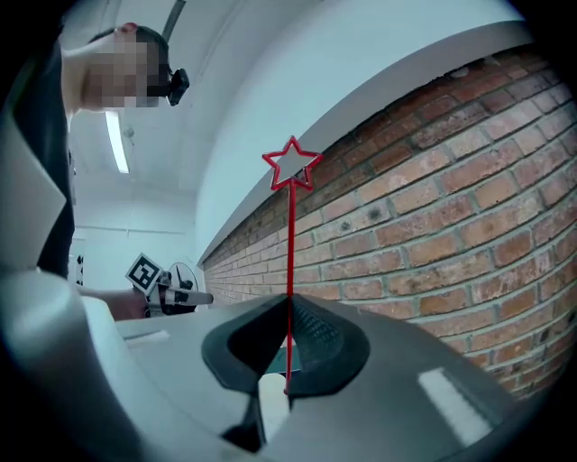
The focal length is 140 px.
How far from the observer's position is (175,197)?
2468mm

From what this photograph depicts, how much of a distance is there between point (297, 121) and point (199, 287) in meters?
3.021

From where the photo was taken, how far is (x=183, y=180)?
229.0 cm

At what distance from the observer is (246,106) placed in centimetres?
69.1

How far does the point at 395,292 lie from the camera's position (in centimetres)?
24.8

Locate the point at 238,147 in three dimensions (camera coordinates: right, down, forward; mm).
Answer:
(-298, -470, 684)

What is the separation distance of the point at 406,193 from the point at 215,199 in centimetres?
118.4

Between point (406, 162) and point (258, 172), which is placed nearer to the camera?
point (406, 162)

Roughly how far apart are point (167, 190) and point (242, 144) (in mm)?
3063

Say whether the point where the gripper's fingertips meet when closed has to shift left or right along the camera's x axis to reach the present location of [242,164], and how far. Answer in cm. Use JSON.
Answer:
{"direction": "left", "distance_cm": 22.7}

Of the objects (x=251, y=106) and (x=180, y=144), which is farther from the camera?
(x=180, y=144)

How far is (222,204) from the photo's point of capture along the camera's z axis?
818 mm

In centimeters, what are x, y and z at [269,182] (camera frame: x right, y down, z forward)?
(-7.7, -16.9, 47.3)

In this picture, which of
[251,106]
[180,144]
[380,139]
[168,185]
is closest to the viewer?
[380,139]

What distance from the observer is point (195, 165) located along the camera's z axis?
2053 millimetres

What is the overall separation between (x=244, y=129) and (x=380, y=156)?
713 millimetres

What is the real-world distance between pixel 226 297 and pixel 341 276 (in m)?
1.227

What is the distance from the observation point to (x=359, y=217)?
32.9cm

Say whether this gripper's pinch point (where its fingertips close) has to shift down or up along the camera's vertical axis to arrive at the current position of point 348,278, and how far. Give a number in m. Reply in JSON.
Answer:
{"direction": "down", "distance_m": 0.080}

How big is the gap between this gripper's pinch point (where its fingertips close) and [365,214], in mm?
302

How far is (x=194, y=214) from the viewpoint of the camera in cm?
265.8

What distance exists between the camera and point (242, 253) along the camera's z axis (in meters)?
0.873

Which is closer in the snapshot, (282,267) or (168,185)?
(282,267)

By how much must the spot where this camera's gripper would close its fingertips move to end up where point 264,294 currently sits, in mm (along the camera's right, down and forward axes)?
(-124, 280, 541)

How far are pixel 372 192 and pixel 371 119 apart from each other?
8.70 inches

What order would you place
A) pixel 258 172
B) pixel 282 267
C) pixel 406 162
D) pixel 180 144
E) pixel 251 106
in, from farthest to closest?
pixel 180 144 → pixel 251 106 → pixel 282 267 → pixel 258 172 → pixel 406 162

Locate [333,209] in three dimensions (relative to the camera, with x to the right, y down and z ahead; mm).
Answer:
(126, -58, 389)
